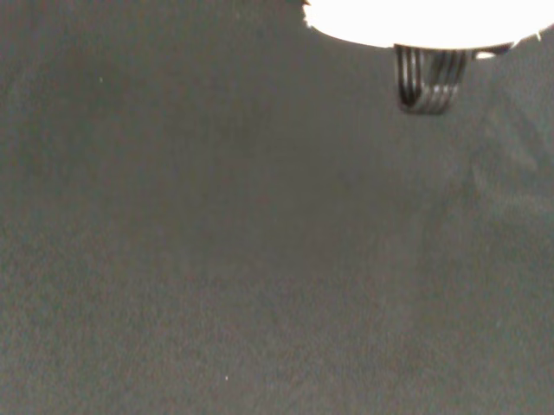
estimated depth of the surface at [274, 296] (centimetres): 26.8
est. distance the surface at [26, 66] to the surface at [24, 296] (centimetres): 11.5
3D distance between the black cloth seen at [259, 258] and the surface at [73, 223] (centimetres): 9.4
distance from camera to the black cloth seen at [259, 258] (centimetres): 26.9
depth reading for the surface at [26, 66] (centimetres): 26.8
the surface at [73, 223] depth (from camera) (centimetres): 26.5
